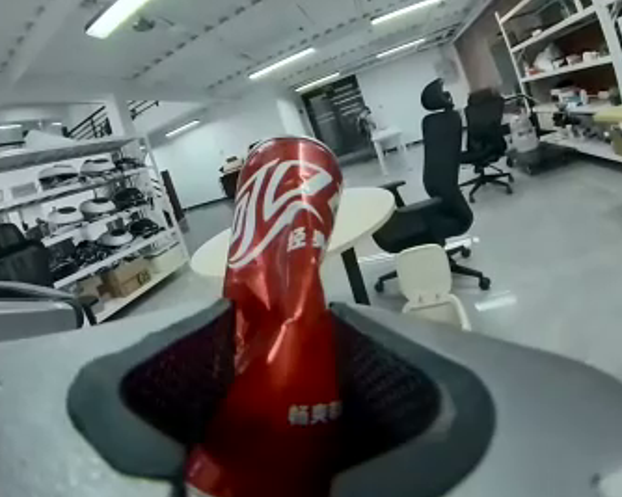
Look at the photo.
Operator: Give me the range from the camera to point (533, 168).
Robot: 2.44 m, roughly.
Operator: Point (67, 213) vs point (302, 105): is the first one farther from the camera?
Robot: no
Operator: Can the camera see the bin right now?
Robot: yes
